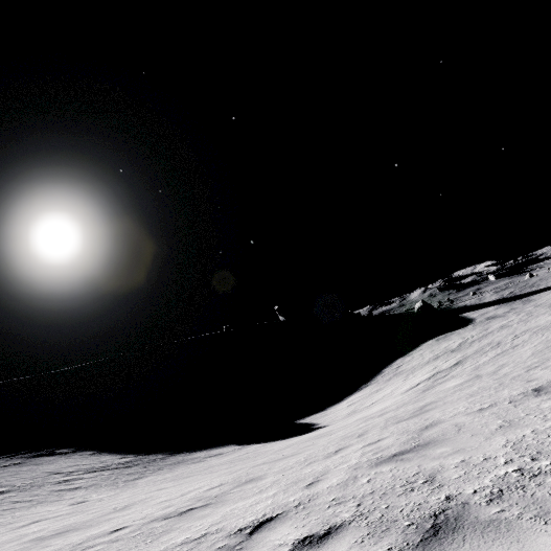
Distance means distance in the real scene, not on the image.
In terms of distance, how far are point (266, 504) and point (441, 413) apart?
4.78 meters

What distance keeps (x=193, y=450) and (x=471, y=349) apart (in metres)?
22.8

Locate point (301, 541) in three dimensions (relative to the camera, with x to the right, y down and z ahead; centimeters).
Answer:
(25, 261, 312)

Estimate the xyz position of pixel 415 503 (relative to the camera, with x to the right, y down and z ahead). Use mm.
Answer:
(1364, 2246, 3169)

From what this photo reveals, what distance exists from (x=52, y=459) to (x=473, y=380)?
1317 inches

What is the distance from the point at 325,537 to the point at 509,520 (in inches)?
61.2

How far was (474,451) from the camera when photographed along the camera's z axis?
4110 millimetres

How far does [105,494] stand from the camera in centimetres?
1432

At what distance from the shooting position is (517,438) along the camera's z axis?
13.4 ft

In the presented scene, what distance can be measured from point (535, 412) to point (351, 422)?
11.3 m

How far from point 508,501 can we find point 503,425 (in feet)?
8.39

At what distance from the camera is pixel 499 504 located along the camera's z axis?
2.68 metres

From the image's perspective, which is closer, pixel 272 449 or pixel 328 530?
pixel 328 530

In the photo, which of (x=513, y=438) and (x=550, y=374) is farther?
(x=550, y=374)

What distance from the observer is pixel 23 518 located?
11.7 metres

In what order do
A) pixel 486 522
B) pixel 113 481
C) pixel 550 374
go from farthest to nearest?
pixel 113 481 → pixel 550 374 → pixel 486 522

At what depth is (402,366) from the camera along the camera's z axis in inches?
1340

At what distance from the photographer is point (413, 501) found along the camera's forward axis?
3.23 meters

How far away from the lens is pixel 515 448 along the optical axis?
3787mm

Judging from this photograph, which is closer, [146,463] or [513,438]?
[513,438]

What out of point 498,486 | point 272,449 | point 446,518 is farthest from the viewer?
point 272,449

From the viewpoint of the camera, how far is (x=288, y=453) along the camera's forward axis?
10.8 meters

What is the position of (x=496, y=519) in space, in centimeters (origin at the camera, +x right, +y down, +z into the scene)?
(168, 188, 249)
